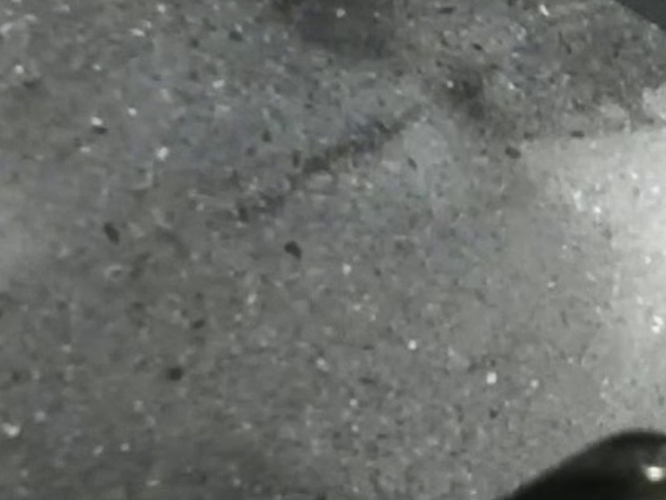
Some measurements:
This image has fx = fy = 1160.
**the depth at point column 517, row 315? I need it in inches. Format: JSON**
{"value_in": 12.0}

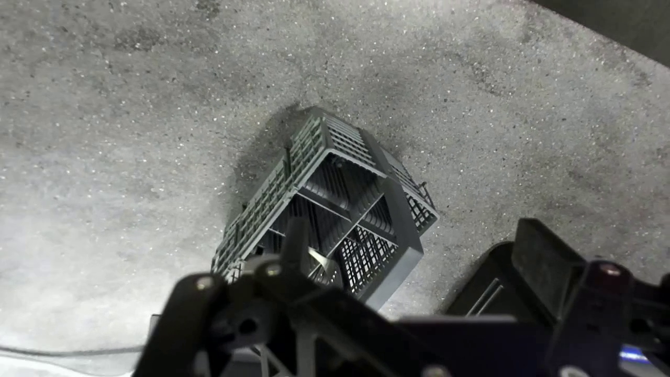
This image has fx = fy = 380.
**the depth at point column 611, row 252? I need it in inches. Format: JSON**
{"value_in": 26.2}

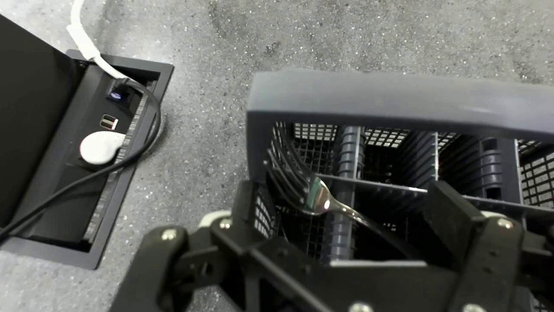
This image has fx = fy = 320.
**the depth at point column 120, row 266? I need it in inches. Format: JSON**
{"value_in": 11.7}

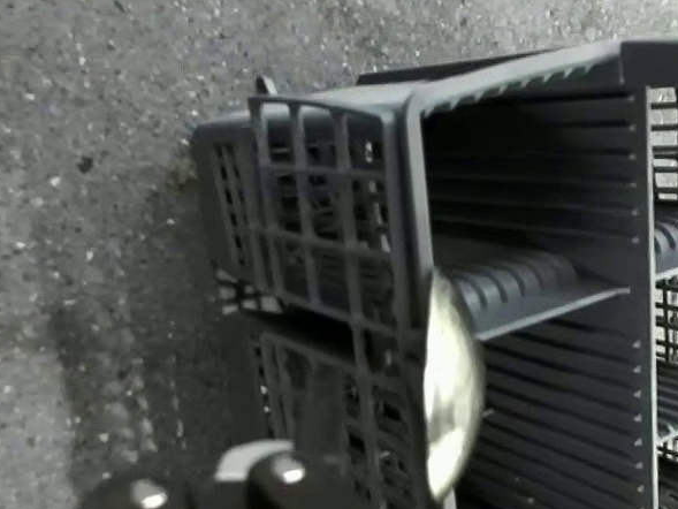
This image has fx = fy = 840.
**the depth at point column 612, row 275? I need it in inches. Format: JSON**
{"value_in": 8.9}

